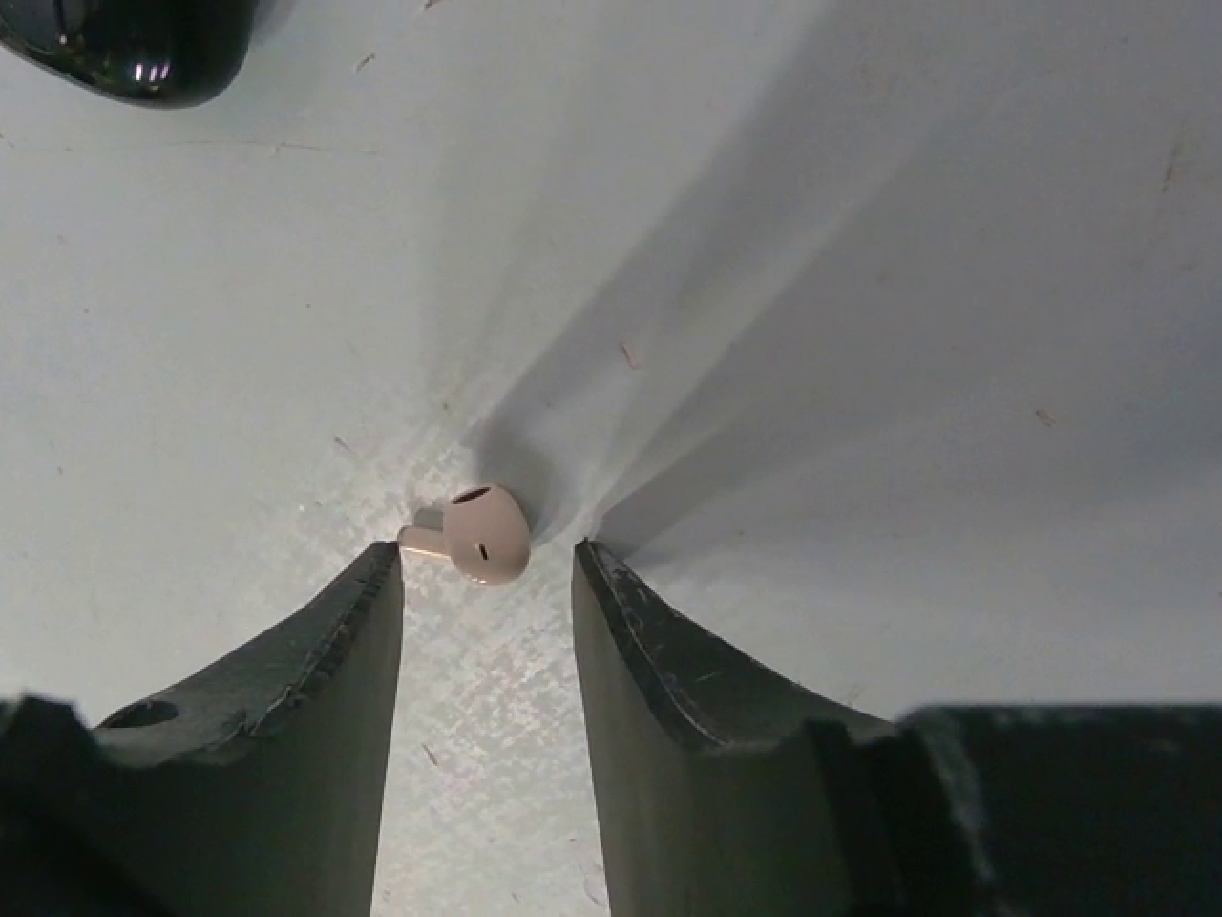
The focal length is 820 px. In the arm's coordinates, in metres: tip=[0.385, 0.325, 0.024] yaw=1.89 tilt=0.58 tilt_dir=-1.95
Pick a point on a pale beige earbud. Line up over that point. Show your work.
Pale beige earbud: at (485, 539)
Going straight down, the gripper lands at: (496, 545)
Error right in the image ≈ -0.002 m
Error up in the image ≈ 0.001 m
Image right, in the arm's axes = (cos(yaw), sin(yaw)) = (cos(1.89), sin(1.89)) = (-0.314, 0.949)
Image up, in the arm's axes = (-sin(yaw), cos(yaw)) = (-0.949, -0.314)
Move = error right · image right + error up · image up = -0.002 · (-0.314, 0.949) + 0.001 · (-0.949, -0.314) = (0.000, -0.002) m
Target = tip + move = (0.385, 0.325) + (0.000, -0.002) = (0.385, 0.323) m
Distance to move = √(0.000² + (-0.002)²) = 0.002 m
Already lined up (within 0.02 m)? 0.002 < 0.02, so yes
